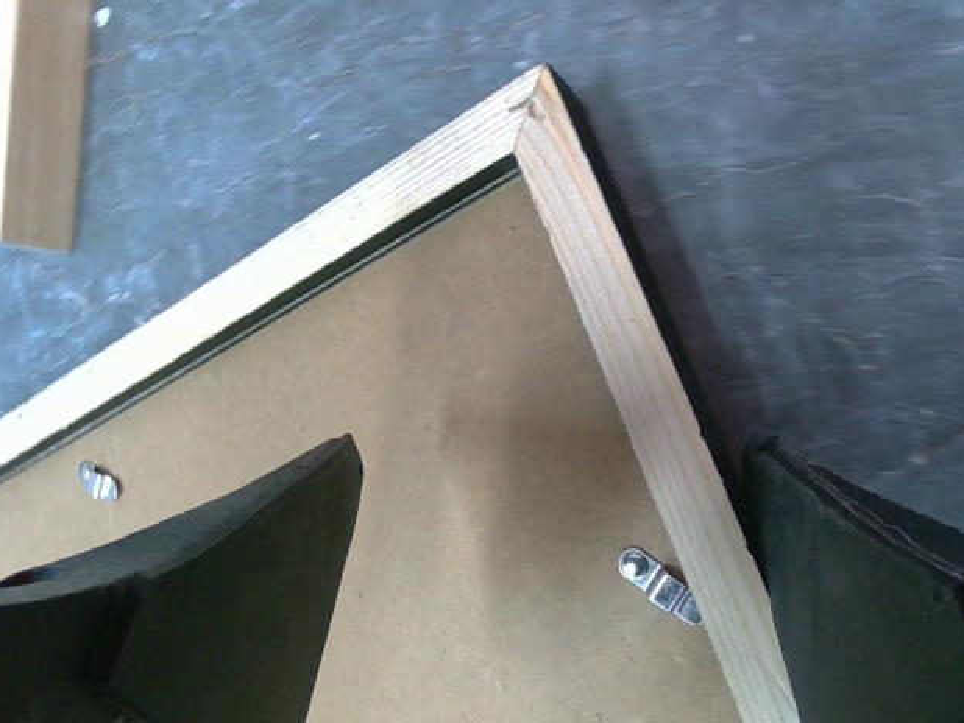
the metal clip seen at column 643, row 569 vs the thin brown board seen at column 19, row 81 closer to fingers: The metal clip
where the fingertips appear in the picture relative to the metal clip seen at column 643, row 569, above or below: Above
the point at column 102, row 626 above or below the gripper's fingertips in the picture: Below
